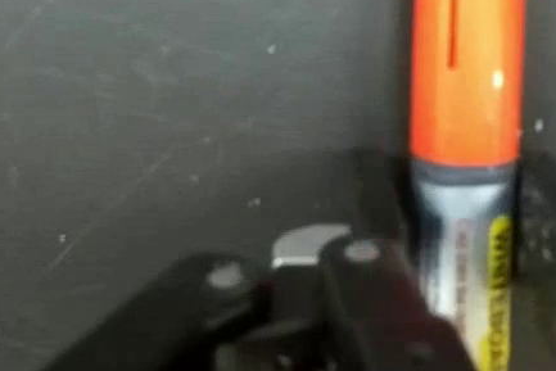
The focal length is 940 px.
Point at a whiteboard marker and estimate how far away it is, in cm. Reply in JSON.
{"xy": [465, 113], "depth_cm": 15.6}
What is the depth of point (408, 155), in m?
0.174
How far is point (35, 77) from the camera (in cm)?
17.4
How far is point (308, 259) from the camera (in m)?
0.135
